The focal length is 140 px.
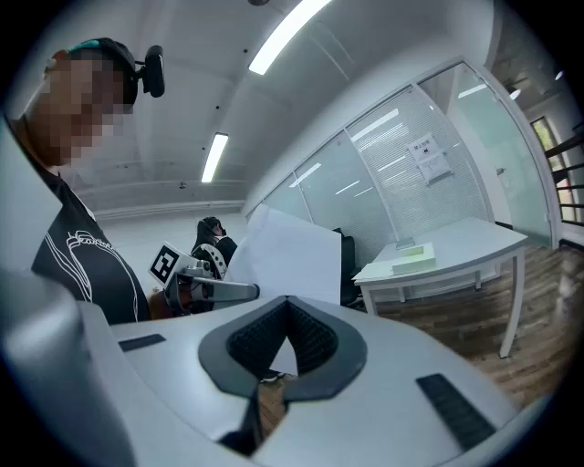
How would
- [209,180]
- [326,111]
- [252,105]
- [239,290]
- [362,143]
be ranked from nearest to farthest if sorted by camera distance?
[239,290], [362,143], [326,111], [252,105], [209,180]

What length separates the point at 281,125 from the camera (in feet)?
8.077

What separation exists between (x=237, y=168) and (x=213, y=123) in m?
1.353

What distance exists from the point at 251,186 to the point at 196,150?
1598 mm

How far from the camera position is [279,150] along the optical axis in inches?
102.91

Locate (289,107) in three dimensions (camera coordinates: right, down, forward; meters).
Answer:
(-0.030, -2.509, 2.259)

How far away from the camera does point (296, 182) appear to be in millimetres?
2450

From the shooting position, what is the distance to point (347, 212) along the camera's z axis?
186.3cm

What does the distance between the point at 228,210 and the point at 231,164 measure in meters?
1.379

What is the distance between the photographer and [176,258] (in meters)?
0.194

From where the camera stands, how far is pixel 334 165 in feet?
6.153

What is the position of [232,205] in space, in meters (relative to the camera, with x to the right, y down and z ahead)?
(-1.694, -0.716, 3.764)

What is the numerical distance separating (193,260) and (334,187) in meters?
2.018

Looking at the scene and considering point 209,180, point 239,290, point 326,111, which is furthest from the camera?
point 209,180

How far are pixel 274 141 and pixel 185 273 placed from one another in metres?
3.195

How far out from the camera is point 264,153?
117.33 inches

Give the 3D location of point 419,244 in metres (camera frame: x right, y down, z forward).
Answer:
(1.124, 0.126, 0.956)

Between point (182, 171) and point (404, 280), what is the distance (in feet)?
14.096

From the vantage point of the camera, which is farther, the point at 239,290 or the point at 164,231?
the point at 164,231

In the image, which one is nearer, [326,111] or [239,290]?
[239,290]

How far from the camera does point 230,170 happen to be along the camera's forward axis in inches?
130.39

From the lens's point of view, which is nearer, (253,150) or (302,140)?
(302,140)

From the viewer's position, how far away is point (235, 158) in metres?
3.069
